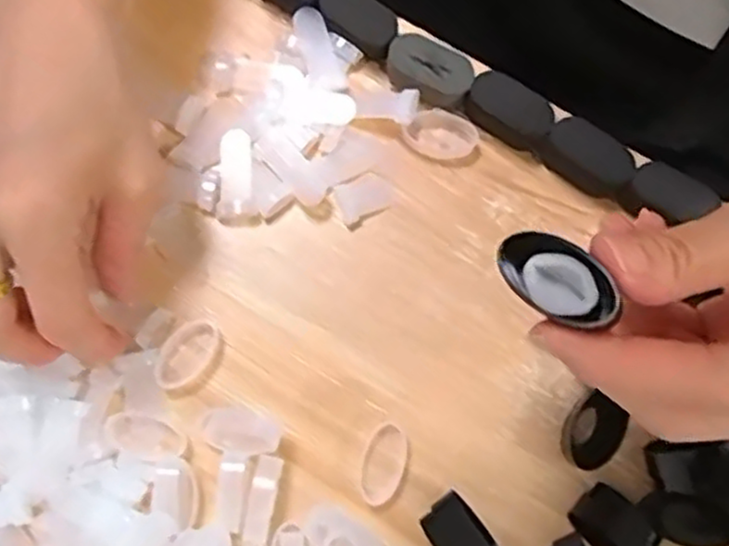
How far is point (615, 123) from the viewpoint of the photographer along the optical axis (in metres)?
0.368

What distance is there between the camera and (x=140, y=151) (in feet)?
0.825

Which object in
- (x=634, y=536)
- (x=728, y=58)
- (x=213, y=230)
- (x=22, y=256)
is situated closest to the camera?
(x=22, y=256)

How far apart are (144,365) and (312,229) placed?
0.299 ft

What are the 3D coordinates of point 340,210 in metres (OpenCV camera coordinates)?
(-0.010, -0.027, 0.307)

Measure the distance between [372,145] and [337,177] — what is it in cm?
2.2

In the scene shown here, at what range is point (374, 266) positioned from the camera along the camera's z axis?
0.311m

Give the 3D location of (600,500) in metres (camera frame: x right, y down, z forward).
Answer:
(0.092, 0.089, 0.283)

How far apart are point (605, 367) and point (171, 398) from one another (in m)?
0.179

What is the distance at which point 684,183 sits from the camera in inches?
11.66

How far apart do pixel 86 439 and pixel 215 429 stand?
0.171ft

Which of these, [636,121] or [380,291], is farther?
[636,121]

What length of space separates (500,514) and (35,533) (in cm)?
18.4

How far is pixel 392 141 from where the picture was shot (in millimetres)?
317

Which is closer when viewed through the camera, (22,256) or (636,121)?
(22,256)

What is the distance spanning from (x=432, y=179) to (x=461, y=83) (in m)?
0.042

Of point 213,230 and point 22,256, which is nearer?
point 22,256

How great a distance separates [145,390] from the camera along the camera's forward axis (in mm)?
292

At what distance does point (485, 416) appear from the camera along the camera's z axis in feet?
0.976

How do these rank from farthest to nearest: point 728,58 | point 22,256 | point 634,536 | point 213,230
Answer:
point 728,58
point 213,230
point 634,536
point 22,256

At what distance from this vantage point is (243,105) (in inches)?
12.51

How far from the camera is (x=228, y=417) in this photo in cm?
28.7

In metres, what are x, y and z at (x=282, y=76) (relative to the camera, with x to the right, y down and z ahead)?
(-0.037, -0.089, 0.320)
